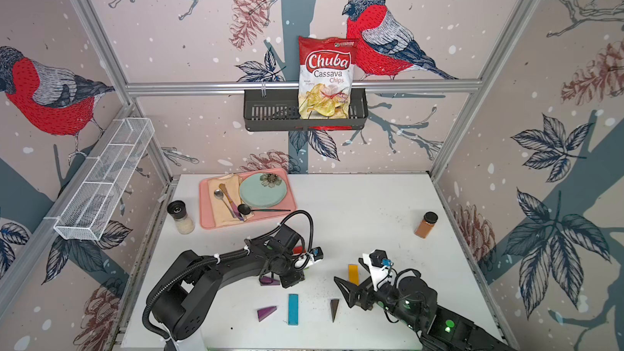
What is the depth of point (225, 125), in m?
1.081
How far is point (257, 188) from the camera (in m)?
1.169
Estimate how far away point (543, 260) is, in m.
0.754
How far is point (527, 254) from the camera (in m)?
0.805
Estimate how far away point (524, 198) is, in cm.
80.5
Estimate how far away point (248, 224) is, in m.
1.059
